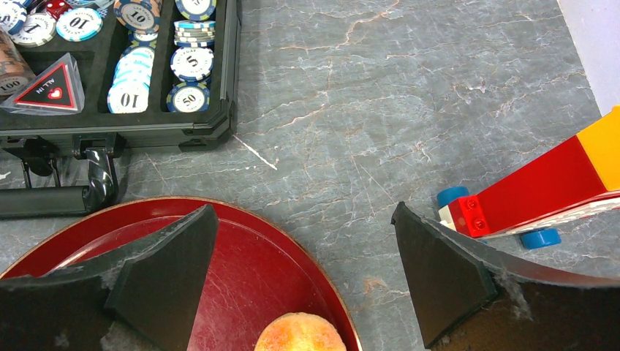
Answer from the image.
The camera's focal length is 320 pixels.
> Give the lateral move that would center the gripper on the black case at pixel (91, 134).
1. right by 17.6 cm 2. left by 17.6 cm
2.
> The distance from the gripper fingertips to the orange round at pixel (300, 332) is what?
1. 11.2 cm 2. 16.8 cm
1.
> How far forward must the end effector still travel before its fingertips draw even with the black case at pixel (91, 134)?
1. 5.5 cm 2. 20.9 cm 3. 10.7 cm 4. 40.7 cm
3.
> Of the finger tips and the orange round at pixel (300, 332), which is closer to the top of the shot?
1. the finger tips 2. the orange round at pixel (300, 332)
1.
